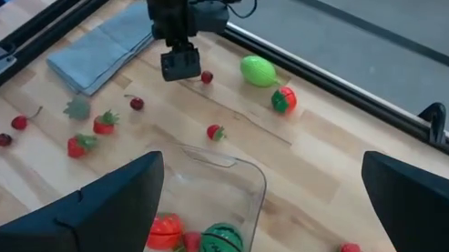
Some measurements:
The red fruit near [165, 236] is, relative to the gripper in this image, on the left.
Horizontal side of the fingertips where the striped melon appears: left
